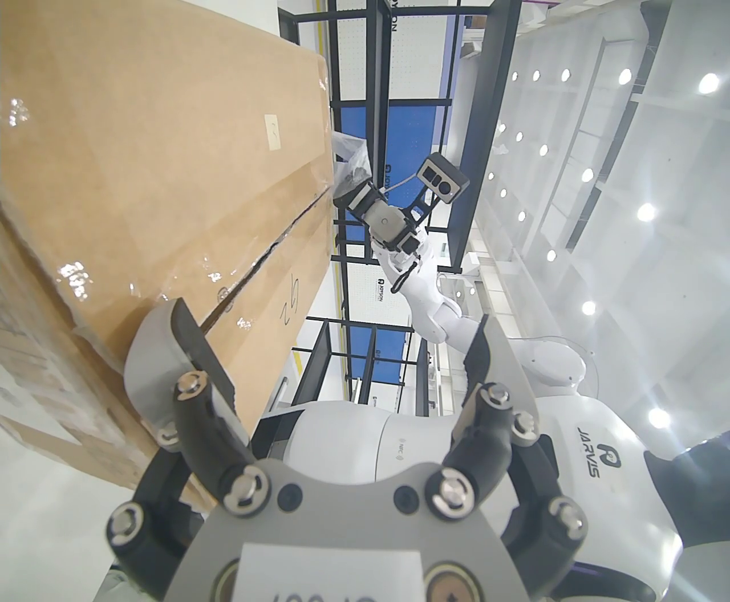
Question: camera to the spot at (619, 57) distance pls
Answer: 3.16 metres

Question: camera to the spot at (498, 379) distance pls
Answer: 0.09 metres

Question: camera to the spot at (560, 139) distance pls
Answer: 4.14 metres

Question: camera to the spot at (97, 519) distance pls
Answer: 0.23 metres

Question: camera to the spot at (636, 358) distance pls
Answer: 3.26 metres

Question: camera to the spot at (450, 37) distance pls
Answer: 2.07 metres

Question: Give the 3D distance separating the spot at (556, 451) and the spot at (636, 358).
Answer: 4.47 metres

